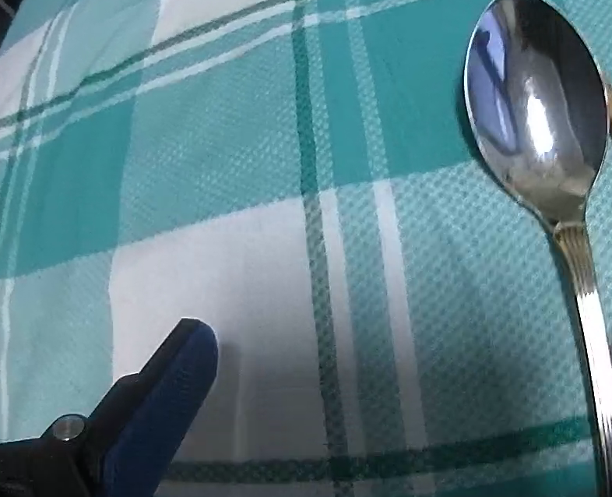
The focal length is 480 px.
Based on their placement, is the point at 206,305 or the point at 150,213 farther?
the point at 150,213

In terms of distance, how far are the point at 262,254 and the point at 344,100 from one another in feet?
0.18

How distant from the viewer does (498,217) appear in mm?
120

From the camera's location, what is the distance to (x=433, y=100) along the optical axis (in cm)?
13.9

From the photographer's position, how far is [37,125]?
0.736 feet

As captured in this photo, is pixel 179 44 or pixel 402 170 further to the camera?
pixel 179 44

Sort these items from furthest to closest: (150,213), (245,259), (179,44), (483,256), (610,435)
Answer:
(179,44)
(150,213)
(245,259)
(483,256)
(610,435)

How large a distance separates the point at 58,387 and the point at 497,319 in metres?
0.16

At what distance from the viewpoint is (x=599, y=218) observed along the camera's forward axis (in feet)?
0.36

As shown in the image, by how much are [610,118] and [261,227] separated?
109mm

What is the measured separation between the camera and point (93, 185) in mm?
187

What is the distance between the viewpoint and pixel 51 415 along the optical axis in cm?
16.1

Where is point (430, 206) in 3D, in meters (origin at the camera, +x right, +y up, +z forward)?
(0.034, 0.011, 0.128)

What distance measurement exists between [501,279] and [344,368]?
0.05 metres

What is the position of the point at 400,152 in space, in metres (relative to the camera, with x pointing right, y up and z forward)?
(0.028, 0.028, 0.137)

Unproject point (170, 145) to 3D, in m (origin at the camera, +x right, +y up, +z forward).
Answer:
(-0.053, 0.037, 0.176)

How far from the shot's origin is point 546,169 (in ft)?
0.36

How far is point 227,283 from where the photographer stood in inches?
5.76

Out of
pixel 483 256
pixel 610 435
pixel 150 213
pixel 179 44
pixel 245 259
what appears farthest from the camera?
pixel 179 44

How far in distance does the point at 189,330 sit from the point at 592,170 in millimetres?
109

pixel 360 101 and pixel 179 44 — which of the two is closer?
pixel 360 101

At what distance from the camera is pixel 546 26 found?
0.11 metres

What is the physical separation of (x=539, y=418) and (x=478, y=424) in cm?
1.5
